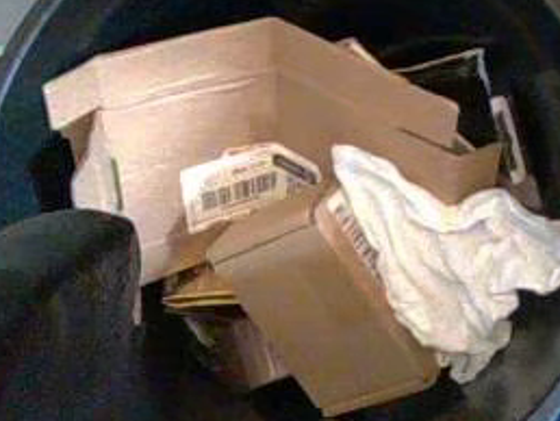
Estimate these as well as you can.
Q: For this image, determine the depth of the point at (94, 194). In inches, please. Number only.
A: 19.6
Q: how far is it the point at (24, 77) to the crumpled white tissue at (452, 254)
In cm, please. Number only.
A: 23.1
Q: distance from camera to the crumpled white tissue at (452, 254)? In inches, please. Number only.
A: 18.3
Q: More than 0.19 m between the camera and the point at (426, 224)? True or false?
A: true
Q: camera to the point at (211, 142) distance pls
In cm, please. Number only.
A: 51.3
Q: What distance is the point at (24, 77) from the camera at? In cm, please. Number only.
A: 42.9
